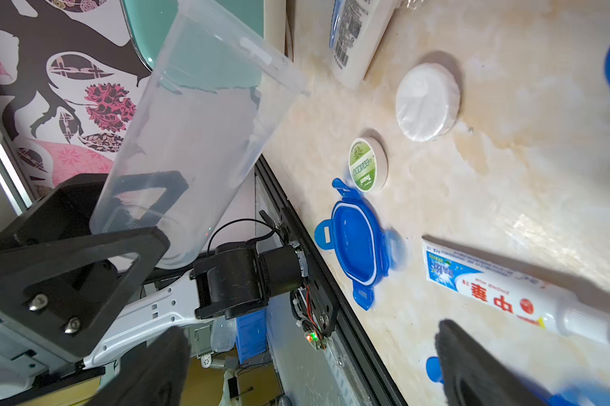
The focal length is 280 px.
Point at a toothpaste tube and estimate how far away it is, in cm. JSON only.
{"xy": [512, 291], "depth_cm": 13.5}
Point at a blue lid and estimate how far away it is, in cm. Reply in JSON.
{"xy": [350, 234], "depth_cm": 30.1}
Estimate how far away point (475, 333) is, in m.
0.17
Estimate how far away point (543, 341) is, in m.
0.14
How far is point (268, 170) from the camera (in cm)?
58.6
